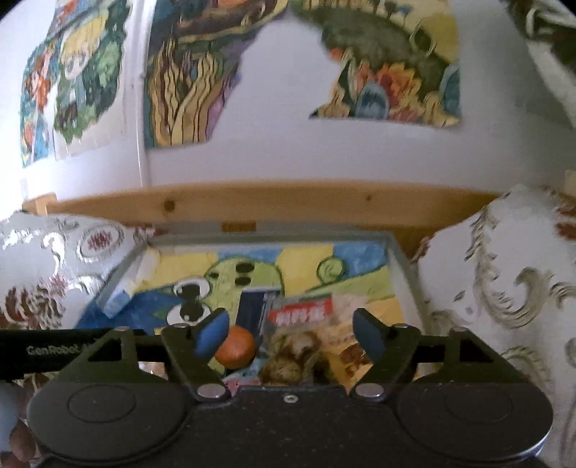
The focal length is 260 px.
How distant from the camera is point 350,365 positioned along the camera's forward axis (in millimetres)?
182

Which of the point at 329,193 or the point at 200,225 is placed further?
the point at 200,225

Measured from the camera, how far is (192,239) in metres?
0.37

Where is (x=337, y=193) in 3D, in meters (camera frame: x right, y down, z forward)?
(0.059, -0.070, 0.338)

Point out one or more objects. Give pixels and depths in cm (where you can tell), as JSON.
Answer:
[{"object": "red-labelled packet", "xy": [300, 313], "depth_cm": 24.0}, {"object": "white wall", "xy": [288, 154], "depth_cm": 39.5}, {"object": "shallow rectangular tray", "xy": [399, 259], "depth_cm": 30.2}, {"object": "smooth pale wooden rail", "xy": [252, 205], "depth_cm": 36.2}, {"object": "clear packet", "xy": [295, 356]}, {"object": "green big-eyed creature", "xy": [248, 277], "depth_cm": 33.2}]

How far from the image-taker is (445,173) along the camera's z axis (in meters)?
0.37

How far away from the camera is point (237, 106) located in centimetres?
37.4

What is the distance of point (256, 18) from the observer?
30.9cm

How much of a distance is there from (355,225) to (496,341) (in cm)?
22.9

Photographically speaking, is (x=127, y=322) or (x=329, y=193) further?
(x=329, y=193)

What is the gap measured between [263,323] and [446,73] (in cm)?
44.2

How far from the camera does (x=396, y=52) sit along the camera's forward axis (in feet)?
1.00

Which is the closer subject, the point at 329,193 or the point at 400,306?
the point at 400,306

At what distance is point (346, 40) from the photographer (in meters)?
0.31

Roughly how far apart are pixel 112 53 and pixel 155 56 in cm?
13.1

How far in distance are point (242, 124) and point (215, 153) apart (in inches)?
2.60

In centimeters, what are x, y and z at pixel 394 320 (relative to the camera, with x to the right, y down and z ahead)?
(10.8, 7.5, 25.8)

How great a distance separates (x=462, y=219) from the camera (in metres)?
0.32
